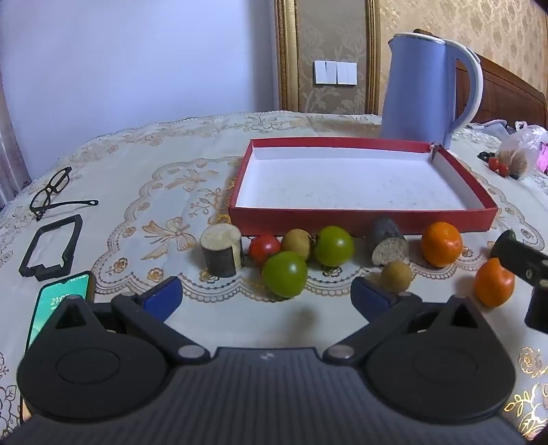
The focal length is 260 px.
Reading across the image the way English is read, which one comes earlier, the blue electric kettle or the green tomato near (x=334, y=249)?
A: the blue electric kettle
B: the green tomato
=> B
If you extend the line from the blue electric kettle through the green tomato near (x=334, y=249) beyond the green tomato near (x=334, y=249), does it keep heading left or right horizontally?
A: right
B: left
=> B
